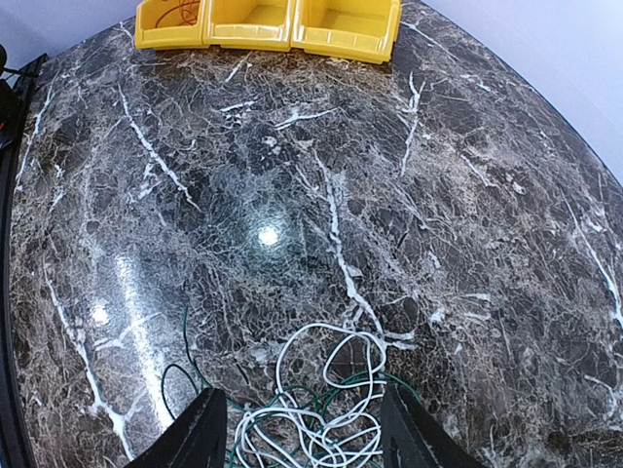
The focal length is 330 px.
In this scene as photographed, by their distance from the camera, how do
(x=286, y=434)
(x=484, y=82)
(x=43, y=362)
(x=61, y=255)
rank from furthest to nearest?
1. (x=484, y=82)
2. (x=61, y=255)
3. (x=43, y=362)
4. (x=286, y=434)

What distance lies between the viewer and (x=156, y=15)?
40.1 cm

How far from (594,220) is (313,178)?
30.9cm

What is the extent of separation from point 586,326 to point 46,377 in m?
0.493

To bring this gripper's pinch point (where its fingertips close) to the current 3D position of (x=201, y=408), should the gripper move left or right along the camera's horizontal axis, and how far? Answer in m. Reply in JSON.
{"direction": "left", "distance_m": 0.027}

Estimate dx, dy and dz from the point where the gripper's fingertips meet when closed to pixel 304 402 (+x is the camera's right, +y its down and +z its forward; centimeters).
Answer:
(0.1, 6.6, 12.2)

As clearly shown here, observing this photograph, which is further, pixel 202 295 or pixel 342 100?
pixel 342 100

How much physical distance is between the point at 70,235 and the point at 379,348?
31.1 centimetres

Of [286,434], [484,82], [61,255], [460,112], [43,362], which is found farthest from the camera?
[484,82]

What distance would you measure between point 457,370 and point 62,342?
0.333 metres

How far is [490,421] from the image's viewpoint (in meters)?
0.197

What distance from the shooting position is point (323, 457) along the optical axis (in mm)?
188

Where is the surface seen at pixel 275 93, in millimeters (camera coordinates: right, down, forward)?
(-30, -161, 358)

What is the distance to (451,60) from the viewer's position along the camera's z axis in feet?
1.253

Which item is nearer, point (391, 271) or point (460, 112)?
point (391, 271)

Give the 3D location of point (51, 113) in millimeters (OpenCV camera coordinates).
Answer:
(-386, -186, 389)

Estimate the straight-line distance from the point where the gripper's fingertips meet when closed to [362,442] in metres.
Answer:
0.147

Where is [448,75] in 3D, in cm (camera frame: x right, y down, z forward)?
(18.6, -20.3, 36.6)

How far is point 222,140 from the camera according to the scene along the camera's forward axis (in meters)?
0.328

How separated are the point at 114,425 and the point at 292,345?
0.161 meters

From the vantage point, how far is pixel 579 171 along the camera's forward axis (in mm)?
294

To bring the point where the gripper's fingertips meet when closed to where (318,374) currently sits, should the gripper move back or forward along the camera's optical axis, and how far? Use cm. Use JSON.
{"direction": "forward", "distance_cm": 13.1}

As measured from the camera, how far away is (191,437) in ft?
0.219

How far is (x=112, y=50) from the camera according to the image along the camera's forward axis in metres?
0.453

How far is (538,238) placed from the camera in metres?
0.261

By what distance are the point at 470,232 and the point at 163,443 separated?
0.278 meters

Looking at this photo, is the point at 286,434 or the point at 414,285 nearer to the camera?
the point at 286,434
